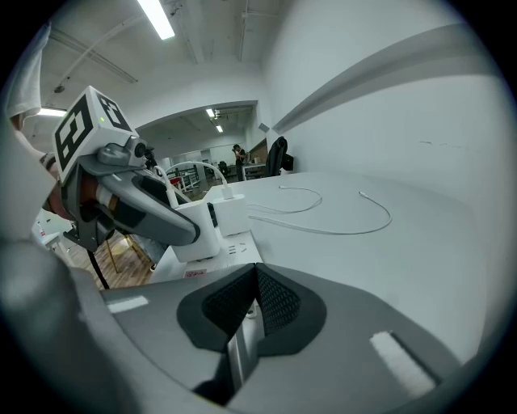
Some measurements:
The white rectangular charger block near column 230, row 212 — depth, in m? 0.175 m
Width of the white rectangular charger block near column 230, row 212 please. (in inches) 1.8 in
